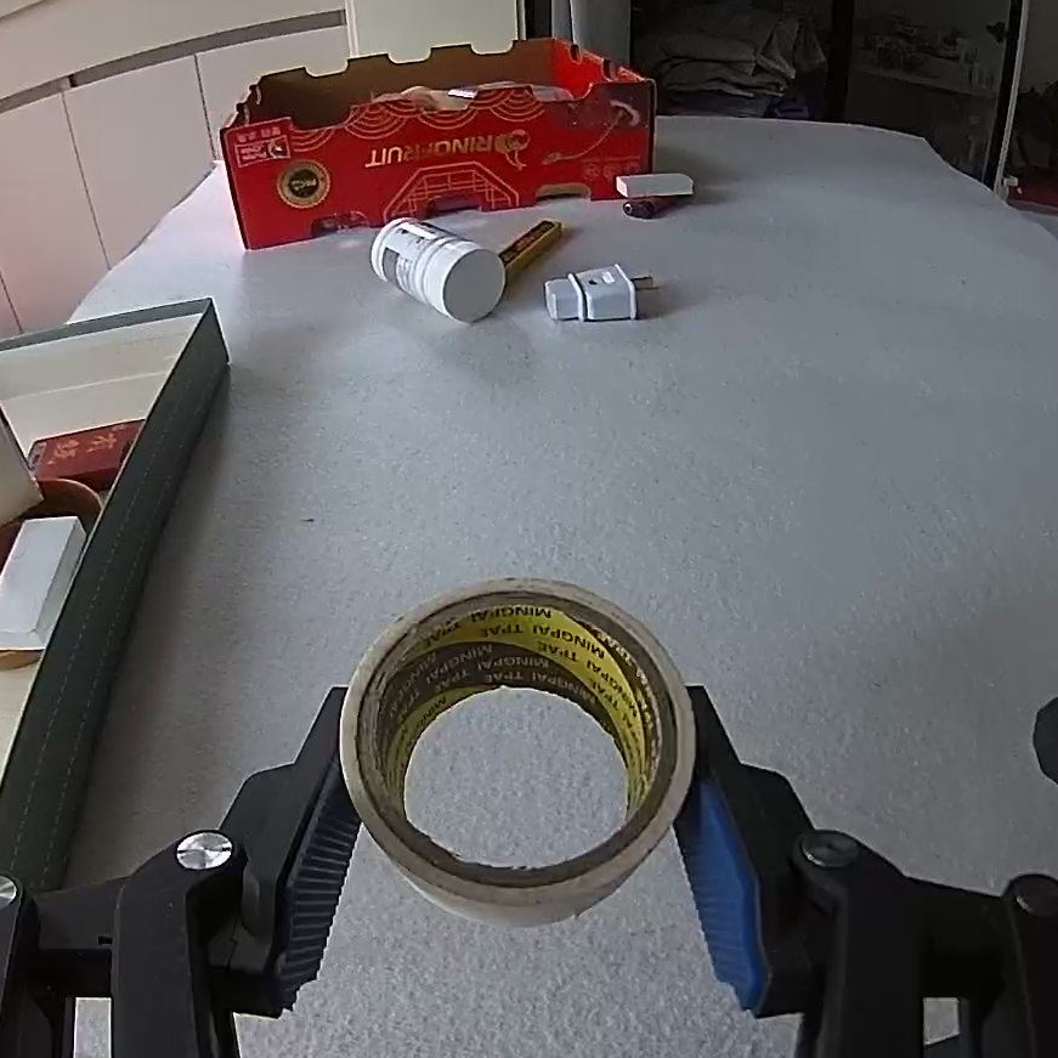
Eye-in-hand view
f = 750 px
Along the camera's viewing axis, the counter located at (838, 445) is 28 cm out.
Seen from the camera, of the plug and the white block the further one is the plug.
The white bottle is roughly 4 cm across.
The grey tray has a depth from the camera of 23 cm.
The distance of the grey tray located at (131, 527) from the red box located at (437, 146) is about 33 cm.
